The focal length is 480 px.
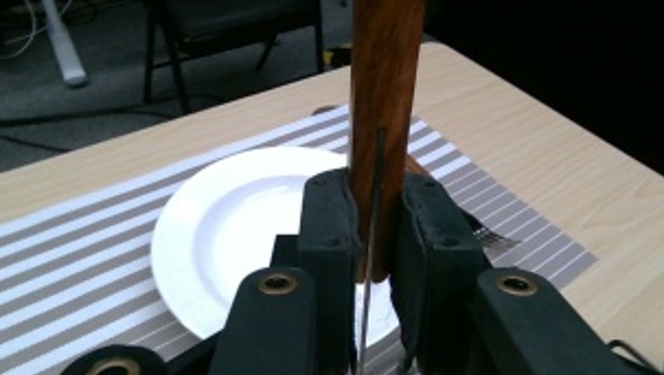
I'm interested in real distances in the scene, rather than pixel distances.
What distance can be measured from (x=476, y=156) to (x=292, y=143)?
195 mm

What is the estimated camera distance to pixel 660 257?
420 millimetres

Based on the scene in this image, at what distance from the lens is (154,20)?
47.34 inches

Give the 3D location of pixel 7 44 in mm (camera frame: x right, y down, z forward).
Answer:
(-1242, -546, 1807)

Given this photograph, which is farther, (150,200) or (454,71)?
(454,71)

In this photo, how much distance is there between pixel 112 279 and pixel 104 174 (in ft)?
0.412

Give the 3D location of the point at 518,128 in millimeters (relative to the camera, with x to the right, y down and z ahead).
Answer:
(214, -68, 547)

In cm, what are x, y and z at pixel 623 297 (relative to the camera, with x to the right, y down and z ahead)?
(23.8, 9.0, 38.6)

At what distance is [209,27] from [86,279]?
88.8 cm

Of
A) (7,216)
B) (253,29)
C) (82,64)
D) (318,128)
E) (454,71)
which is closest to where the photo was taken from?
(7,216)

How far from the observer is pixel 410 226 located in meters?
0.087

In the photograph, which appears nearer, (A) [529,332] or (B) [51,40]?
(A) [529,332]

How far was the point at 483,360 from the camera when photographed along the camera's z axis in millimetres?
74

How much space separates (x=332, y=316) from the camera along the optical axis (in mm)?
77

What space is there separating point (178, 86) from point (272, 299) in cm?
121.9

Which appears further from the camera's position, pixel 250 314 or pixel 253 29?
pixel 253 29

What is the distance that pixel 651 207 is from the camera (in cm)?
46.7

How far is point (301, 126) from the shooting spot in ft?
1.706

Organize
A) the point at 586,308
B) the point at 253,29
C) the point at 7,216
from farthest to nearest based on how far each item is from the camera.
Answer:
the point at 253,29 → the point at 7,216 → the point at 586,308

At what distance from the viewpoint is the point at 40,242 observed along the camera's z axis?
1.259ft

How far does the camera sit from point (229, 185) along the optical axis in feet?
1.327

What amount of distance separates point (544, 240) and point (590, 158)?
0.150 m

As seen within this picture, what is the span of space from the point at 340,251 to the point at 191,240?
31.0cm
